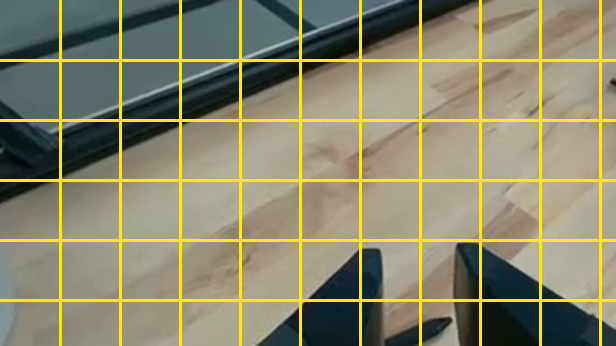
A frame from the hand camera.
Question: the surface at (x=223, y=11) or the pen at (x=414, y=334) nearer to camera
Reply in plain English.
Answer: the pen at (x=414, y=334)

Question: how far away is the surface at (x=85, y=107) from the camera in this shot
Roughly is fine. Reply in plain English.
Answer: It's 68 inches away.

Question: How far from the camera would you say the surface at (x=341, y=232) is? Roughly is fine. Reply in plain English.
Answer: Roughly 15 inches from the viewpoint.

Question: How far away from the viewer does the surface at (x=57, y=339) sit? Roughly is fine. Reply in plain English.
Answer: 12 inches.

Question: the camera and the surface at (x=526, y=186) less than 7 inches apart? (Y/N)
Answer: N

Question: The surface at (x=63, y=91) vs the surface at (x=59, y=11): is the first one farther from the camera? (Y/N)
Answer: N

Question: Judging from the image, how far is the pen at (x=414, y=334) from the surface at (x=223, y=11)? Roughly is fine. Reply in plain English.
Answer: roughly 78 inches

